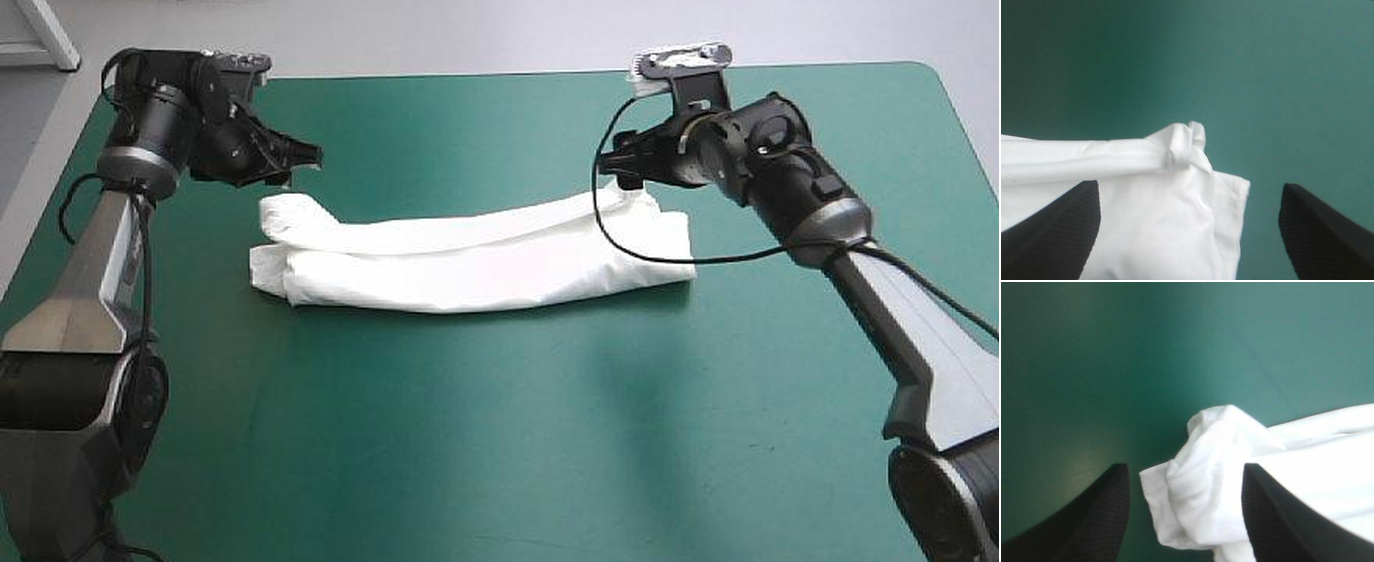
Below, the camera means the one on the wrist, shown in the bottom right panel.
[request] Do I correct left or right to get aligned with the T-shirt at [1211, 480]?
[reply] right
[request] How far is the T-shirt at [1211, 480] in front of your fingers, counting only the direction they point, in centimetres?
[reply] 9.2cm
